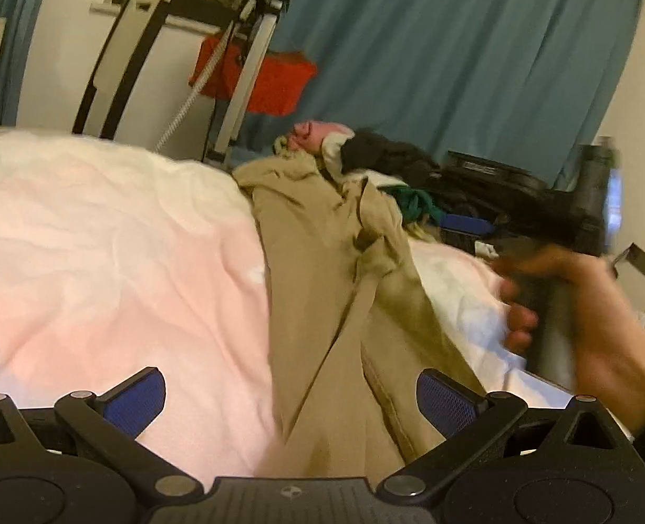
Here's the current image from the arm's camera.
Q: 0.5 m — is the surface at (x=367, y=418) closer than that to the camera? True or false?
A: true
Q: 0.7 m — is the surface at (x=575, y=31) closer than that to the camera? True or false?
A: false
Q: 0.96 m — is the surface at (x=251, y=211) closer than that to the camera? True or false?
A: true
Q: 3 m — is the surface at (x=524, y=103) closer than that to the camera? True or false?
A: true
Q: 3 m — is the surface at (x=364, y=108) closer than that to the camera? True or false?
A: true
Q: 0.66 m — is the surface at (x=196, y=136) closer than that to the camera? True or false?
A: false
